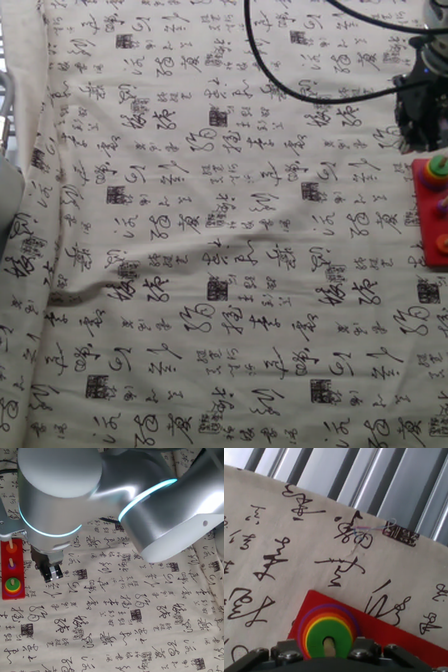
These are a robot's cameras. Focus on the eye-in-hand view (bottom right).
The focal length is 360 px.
Prompt: Say whether the ribbed metal tabletop at (410, 467) is located less than 700 mm from the camera that shot this. True or false?
Response: True

Prompt: Find the depth of point (233, 449).
Response: 330 mm

Prompt: how far is it the ribbed metal tabletop at (410, 467) to point (237, 458)
Response: 161 mm

Prompt: Distance from point (231, 593) to point (433, 469)?
Response: 218 mm

Prompt: Let me check the distance from point (354, 617) to point (256, 600).
Response: 87 mm

